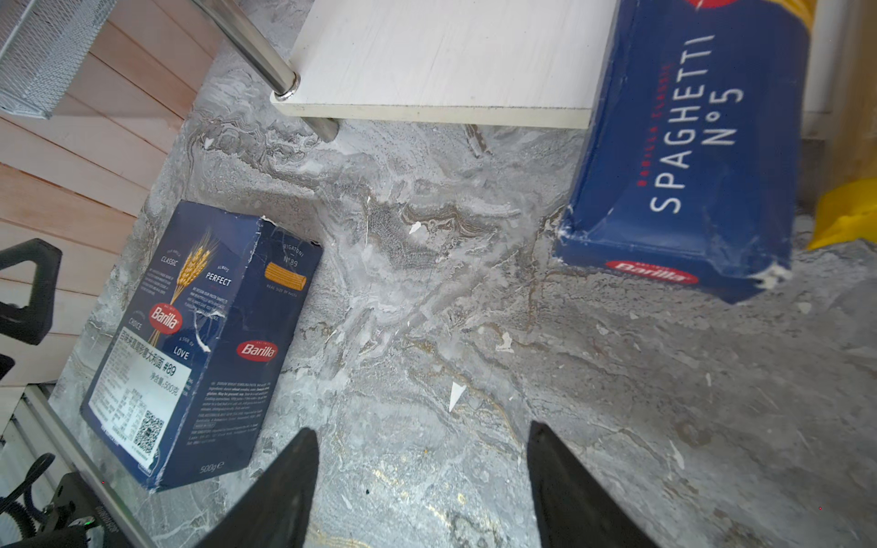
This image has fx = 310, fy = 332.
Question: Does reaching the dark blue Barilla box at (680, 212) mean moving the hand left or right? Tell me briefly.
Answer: The answer is right.

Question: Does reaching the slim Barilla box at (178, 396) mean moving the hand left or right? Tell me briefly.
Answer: The answer is left.

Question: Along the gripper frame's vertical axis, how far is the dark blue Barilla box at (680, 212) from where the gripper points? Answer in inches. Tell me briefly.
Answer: It's 2.2 in up in the gripper's frame.

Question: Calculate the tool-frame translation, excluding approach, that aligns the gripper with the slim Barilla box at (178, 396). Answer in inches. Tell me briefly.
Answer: You'd move 7.0 in left and 3.5 in down.

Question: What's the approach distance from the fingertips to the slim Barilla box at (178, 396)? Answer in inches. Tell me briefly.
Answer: 3.8 in.

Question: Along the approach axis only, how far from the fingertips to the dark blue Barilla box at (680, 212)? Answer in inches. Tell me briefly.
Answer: Close to 1.7 in.

